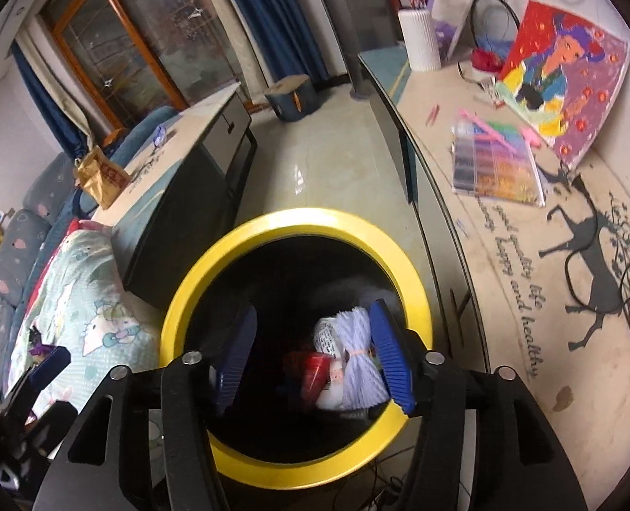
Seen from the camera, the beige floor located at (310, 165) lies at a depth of 120 cm.
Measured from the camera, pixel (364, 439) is 14 cm away.
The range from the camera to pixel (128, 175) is 91 cm.
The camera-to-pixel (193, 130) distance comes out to 93 cm.
